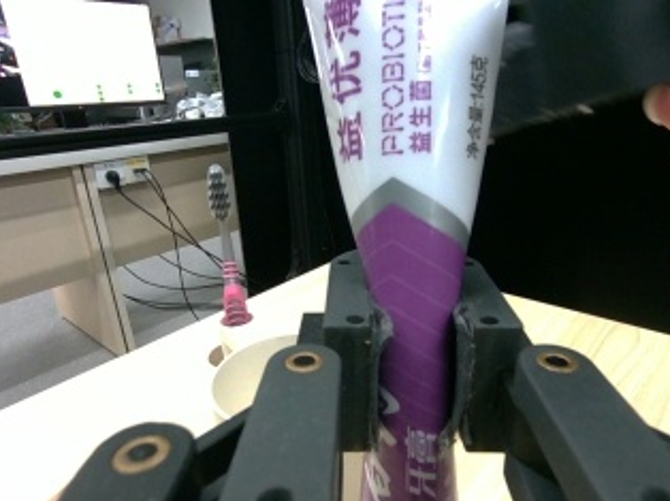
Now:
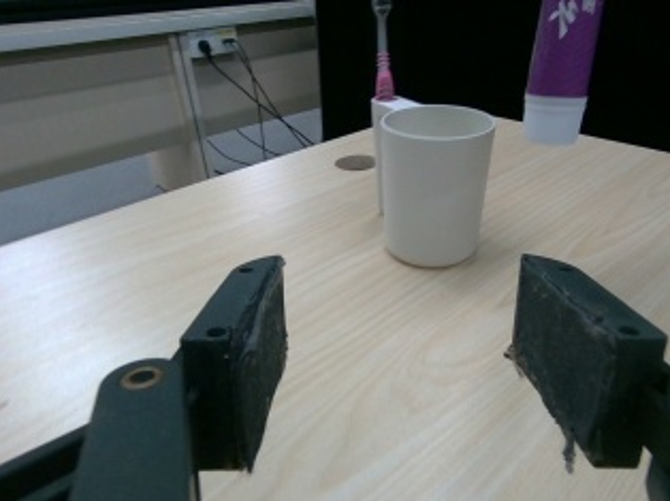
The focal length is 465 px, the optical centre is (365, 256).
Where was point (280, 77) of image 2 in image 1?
[196, 203]
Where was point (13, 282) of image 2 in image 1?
out of view
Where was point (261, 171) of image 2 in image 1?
[111, 376]
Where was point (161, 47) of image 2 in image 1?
[62, 180]
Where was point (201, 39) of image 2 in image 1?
[109, 170]
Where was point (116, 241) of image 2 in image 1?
out of view
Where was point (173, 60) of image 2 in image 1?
[78, 193]
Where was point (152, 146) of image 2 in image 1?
[49, 282]
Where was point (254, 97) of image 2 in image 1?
[168, 224]
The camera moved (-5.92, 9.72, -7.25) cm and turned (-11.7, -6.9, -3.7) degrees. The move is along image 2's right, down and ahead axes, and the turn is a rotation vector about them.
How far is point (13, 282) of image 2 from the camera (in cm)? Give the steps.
In image 1: out of view, so can't triangulate
Depth by eye ≈ 33.4 cm
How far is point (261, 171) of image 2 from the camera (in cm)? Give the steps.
In image 1: (111, 376)
Lens distortion: small
With the camera's turn undone = (111, 376) rotated by (11.7, 6.9, 3.7) degrees = (182, 261)
Parallax in y = 261 − 171 = 90 px
Pixels from centre = 261 − 256 = 5 px
Depth = (focal length × move down − pixels from centre × move ahead) / parallax = (465 × 9.72 − 5 × (-7.25)) / 90 = (4519.8 − (-36.25)) / 90 = 4556.05 / 90 = 50.6 cm
